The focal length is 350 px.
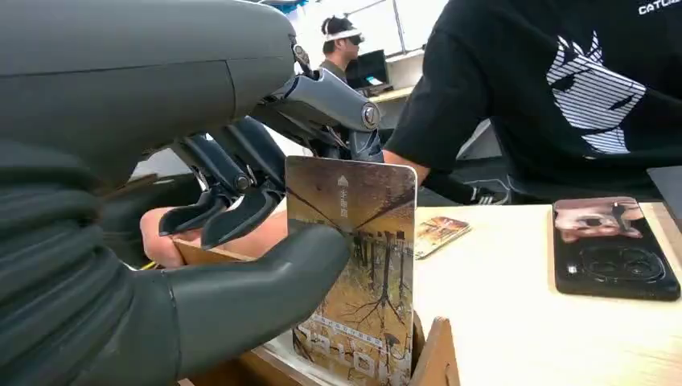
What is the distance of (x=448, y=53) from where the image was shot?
1.615 ft

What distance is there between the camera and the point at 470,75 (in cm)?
49.1

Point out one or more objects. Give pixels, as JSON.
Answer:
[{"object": "card", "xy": [359, 258]}, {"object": "holder", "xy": [438, 354]}]
